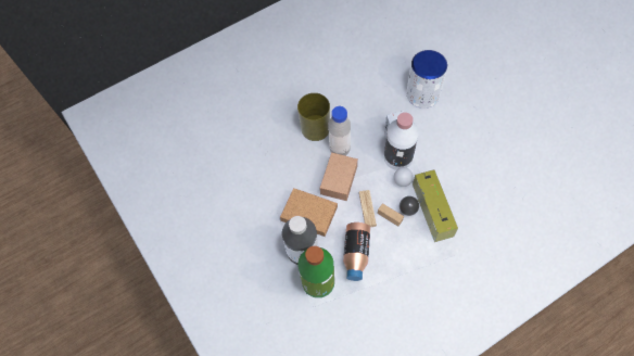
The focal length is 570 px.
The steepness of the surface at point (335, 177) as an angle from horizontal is 0 degrees.
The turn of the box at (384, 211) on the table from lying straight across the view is 36 degrees.
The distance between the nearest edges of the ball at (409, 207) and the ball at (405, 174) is 1.0 inches.
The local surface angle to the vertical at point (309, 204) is 90 degrees.
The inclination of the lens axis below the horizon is 62 degrees.
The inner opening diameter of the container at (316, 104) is 2.5 inches.
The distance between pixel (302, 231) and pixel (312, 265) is 2.7 inches.
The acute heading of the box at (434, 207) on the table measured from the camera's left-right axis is 75 degrees.
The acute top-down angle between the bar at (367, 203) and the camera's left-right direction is 82 degrees.
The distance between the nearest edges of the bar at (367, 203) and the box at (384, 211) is 0.3 inches.
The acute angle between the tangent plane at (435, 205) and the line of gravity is 90 degrees.
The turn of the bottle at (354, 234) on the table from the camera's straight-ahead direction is 11 degrees.
